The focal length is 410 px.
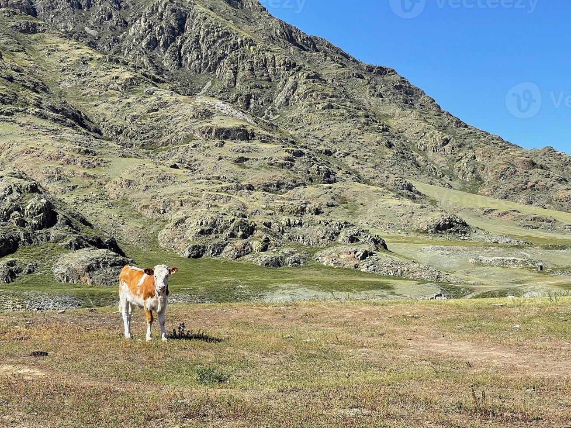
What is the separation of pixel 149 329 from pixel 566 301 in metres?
36.2

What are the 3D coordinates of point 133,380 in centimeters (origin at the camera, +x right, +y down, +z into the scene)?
(-560, 614, 1507)

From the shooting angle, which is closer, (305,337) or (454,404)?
(454,404)

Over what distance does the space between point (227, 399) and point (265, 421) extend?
2094mm

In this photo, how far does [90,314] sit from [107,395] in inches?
889

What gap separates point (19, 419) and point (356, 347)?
1636 cm

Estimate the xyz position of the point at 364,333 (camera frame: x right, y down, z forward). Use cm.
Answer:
(515, 786, 2683)

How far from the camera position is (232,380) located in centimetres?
1584

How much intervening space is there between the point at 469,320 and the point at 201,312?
70.9 ft

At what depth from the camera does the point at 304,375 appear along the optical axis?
17.0 metres

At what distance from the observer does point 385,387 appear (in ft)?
49.0

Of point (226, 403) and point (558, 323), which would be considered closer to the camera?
point (226, 403)

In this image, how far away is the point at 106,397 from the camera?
12898mm

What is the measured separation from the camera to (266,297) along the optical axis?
74250 mm

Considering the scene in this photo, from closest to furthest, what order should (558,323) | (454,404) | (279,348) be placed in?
(454,404) → (279,348) → (558,323)

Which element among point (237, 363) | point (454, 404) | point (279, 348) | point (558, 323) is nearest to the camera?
point (454, 404)

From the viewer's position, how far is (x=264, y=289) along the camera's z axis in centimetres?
7906

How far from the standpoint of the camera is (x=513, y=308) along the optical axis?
34938 millimetres

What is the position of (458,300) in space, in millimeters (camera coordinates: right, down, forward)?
(17481, 8785, 41469)

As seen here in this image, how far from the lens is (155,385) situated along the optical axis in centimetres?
1466

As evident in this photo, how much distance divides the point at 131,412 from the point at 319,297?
6529cm

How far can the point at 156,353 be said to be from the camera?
64.3 feet

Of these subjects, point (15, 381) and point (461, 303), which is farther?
point (461, 303)
